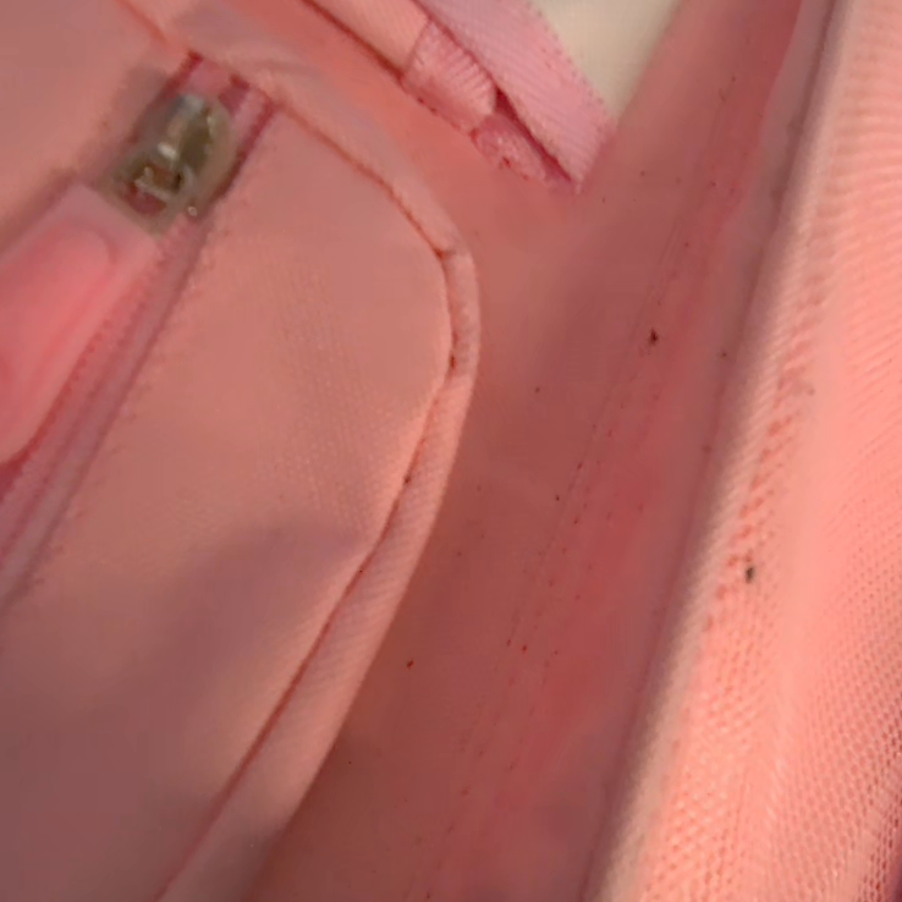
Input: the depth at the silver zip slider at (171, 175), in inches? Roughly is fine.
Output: 3 inches
